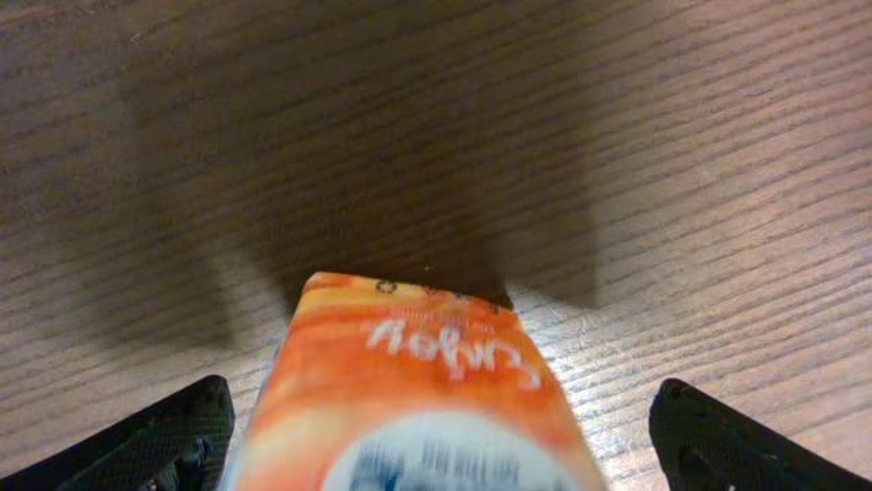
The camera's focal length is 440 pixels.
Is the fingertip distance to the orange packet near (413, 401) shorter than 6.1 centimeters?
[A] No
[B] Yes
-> [B] Yes
